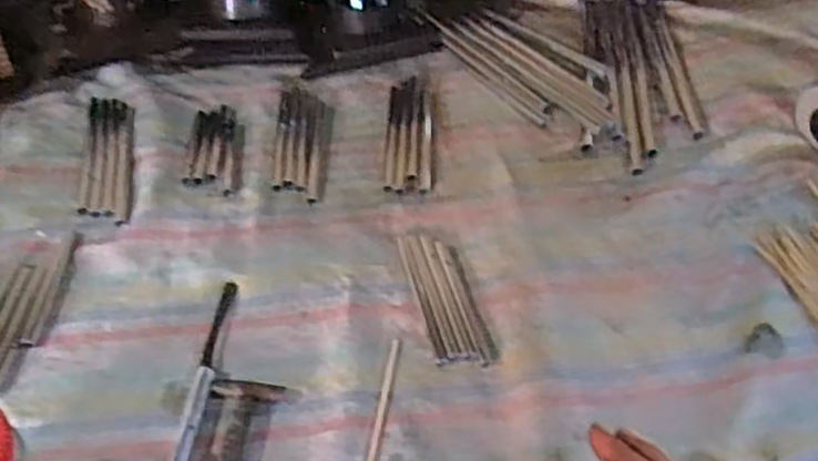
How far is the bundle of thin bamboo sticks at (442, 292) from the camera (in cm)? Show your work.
Edge pixels: (423, 234), (468, 360)
True size ≈ 9.6 cm
Size in pixels = √((468 − 423)² + (360 − 234)²) = 134 px
Focal length ≈ 790 px
Distance = focal length × true size ÷ size in pixels = 790 × 9.6 ÷ 134 = 56.6 cm
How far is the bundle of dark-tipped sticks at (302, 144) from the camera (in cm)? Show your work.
Edge pixels: (307, 90), (296, 190)
True size ≈ 8.6 cm
Size in pixels = √((307 − 296)² + (190 − 90)²) = 101 px
Distance = focal length × true size ÷ size in pixels = 790 × 8.6 ÷ 101 = 67.3 cm
